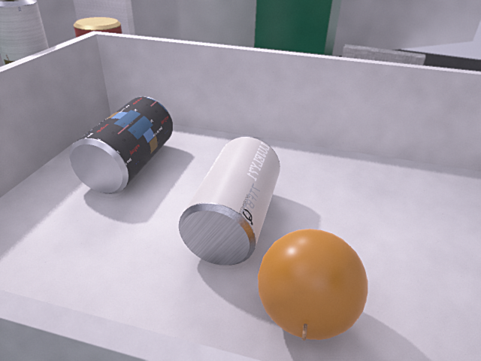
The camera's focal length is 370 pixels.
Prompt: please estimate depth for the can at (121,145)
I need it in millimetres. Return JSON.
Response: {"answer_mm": 370}

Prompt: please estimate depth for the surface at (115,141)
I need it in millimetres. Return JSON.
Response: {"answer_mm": 368}

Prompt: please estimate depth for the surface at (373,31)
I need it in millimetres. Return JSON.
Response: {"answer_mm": 3901}

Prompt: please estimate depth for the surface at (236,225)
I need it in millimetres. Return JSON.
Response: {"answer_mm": 283}

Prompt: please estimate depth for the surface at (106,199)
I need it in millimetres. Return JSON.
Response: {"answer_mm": 389}

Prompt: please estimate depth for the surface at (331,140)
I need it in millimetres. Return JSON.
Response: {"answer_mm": 488}

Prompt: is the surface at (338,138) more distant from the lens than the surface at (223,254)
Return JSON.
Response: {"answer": true}

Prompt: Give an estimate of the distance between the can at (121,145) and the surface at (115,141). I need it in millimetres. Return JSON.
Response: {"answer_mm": 7}

